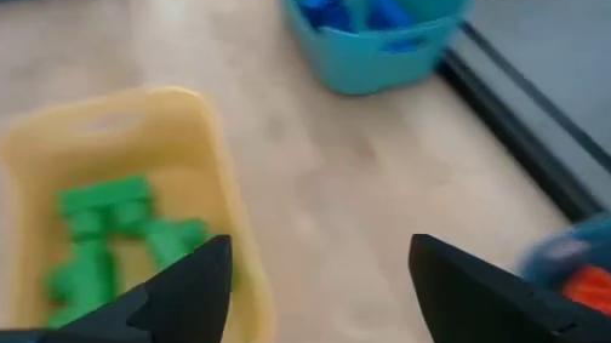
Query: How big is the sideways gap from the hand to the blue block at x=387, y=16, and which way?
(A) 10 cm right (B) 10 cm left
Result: A
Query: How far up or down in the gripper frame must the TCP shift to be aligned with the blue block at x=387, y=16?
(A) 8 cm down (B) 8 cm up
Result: B
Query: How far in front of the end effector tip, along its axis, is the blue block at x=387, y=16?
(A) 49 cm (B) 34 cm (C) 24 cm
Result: B
